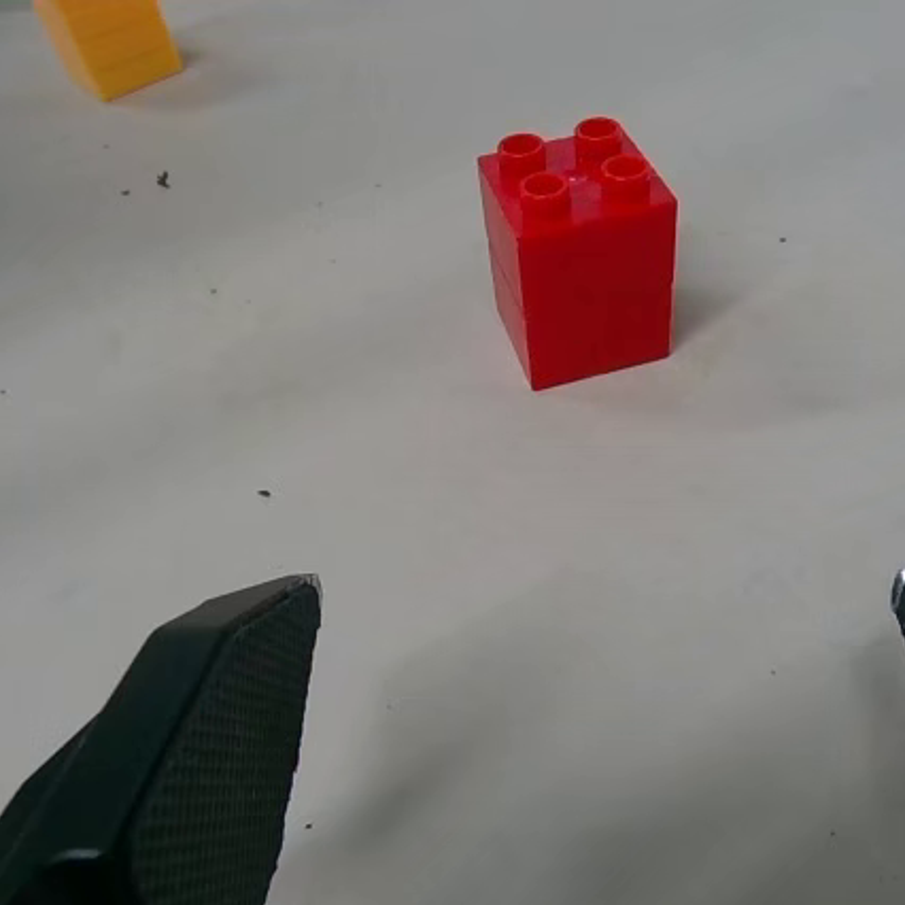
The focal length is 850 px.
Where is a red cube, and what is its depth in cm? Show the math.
Position in the image: (576, 258)
Endpoints: (562, 136), (612, 371)
Size in the image = sqrt((612 - 562)^2 + (371 - 136)^2) = 240 px
Actual size: about 4.7 cm
Distance from the camera = focal length * actual size / size in the image = 850 * 4.7 / 240 = 16.6 cm
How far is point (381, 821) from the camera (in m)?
0.110
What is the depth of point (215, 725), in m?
0.070
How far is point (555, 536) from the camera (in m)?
0.142
